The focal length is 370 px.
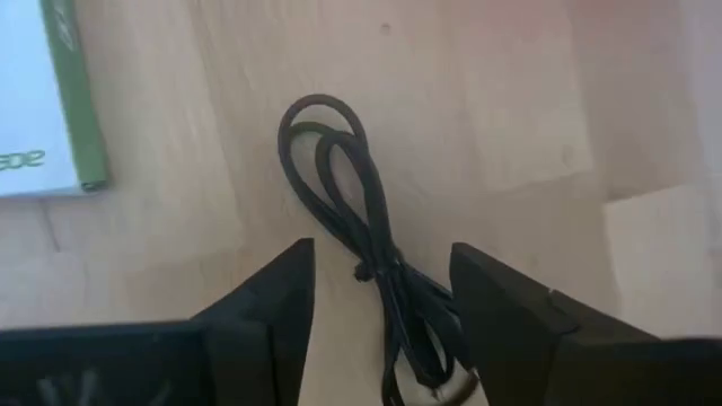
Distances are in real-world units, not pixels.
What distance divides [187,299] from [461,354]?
102 mm

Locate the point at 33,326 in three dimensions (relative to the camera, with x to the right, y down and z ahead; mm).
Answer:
(-121, 46, 134)

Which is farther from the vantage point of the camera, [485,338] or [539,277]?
[539,277]

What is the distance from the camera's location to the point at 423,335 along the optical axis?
131 mm

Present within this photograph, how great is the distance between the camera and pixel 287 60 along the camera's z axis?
13.5cm

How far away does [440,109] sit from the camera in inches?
5.46

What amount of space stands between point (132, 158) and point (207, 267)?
0.158 ft

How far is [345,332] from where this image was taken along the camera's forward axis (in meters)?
0.140

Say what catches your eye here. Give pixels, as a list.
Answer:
- black coiled cable (343, 193)

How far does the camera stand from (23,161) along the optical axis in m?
0.116

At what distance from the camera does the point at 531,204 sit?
0.142 meters

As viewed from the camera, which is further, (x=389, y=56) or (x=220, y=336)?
(x=389, y=56)

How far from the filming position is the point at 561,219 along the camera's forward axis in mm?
143

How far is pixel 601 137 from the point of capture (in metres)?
0.143

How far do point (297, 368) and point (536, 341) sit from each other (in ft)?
0.165

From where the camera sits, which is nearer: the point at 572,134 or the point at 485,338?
the point at 485,338

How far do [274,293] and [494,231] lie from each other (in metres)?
0.100

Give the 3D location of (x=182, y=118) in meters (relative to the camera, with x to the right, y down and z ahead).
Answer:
(-0.066, -0.030, 0.134)
